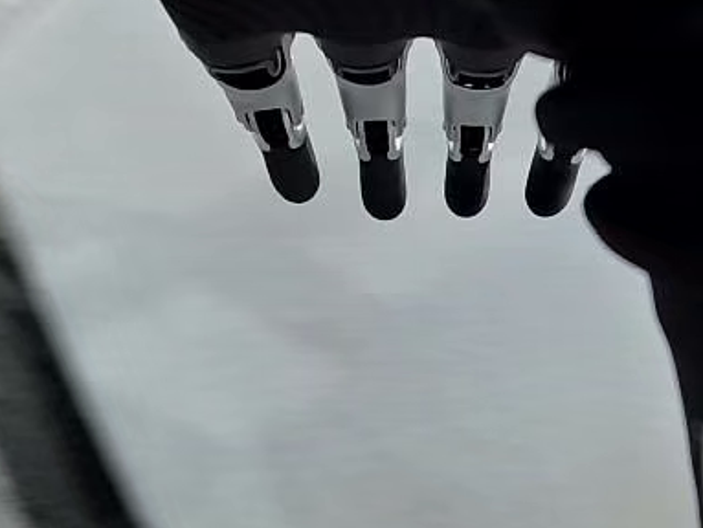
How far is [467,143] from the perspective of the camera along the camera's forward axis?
175 mm

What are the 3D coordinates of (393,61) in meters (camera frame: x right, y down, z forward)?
(0.012, -0.053, 0.158)

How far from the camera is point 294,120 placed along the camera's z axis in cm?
16.9

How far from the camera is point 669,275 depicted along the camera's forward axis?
0.060 metres

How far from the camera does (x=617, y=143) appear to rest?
58 mm

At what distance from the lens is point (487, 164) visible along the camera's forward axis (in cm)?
18.8

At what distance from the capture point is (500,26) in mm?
66

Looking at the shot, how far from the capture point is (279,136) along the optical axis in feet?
0.563

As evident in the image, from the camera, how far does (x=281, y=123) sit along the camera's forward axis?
0.542 feet

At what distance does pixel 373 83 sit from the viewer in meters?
0.162
